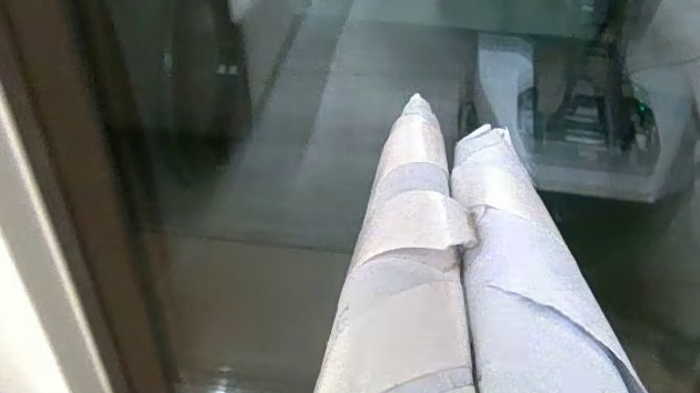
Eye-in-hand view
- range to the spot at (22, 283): 899 mm
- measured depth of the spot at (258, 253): 957 mm
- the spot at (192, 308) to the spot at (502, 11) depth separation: 364 mm
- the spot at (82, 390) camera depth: 1082 mm
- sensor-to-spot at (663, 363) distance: 984 mm
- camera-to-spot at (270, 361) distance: 1115 mm
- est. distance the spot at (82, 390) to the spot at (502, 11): 820 mm
